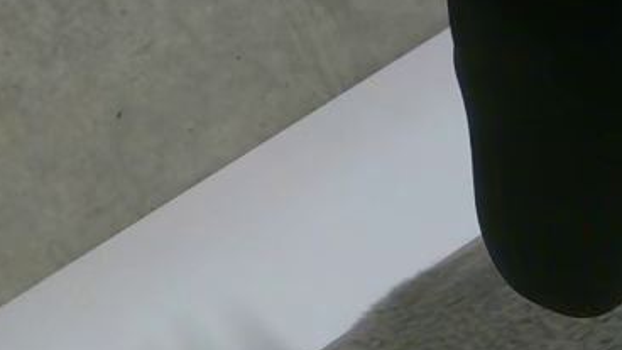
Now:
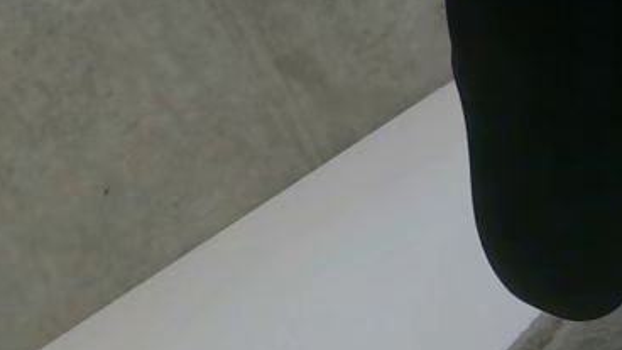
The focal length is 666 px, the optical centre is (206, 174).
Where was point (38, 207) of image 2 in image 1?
[48, 129]
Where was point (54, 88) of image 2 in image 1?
[66, 5]
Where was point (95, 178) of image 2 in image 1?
[108, 101]
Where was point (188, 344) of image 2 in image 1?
[204, 267]
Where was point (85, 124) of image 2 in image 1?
[98, 43]
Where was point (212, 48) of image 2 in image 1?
out of view
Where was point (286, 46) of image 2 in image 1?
out of view
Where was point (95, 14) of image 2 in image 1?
out of view
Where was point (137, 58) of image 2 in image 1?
out of view
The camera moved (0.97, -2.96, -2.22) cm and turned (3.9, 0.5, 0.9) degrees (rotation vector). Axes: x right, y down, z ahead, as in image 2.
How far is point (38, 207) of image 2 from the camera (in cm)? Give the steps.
In image 1: (48, 129)
Lens distortion: small
Without the rotation = (48, 129) rotated by (-3.9, -0.5, -0.9) degrees = (42, 177)
Shift in y = 177 - 207 = -30 px
Pixels from centre = 177 - 174 = 3 px
Depth = (focal length * move down - pixels from centre * move ahead) / shift = (666 * (-2.96) - 3 * (-2.22)) / (-30) = (-1971.36 - (-6.66)) / (-30) = -1964.7 / (-30) = 65.5 cm
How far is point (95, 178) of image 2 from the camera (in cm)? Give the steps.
In image 1: (108, 101)
Lens distortion: small
Without the rotation = (108, 101) rotated by (-3.9, -0.5, -0.9) degrees = (102, 148)
Shift in y = 148 - 178 = -30 px
Pixels from centre = 148 - 174 = -26 px
Depth = (focal length * move down - pixels from centre * move ahead) / shift = (666 * (-2.96) - (-26) * (-2.22)) / (-30) = (-1971.36 - 57.72) / (-30) = -2029.08 / (-30) = 67.6 cm
